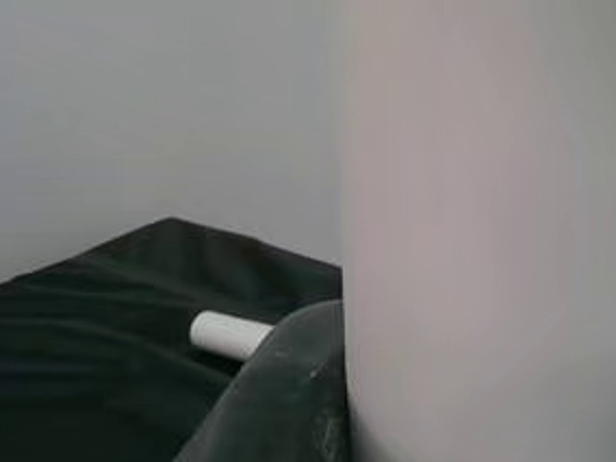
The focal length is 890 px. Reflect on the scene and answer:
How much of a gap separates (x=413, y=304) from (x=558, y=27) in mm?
22

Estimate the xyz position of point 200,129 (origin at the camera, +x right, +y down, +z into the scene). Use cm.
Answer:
(-9.7, -9.4, 85.0)

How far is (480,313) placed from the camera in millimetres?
60

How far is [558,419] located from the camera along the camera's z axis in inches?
2.36

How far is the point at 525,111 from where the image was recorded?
56mm

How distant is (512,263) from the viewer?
2.28 inches

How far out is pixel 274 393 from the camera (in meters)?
0.070

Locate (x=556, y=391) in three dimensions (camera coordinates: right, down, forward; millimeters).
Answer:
(17, 11, 59)

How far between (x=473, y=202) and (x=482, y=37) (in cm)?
1.1

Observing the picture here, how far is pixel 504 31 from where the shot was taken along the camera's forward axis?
5.6 cm

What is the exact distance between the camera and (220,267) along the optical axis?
73.0cm

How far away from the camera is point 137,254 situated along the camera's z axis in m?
0.752

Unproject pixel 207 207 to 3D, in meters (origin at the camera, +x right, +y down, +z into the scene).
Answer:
(-0.095, -0.022, 0.879)

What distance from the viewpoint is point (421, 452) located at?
65 millimetres
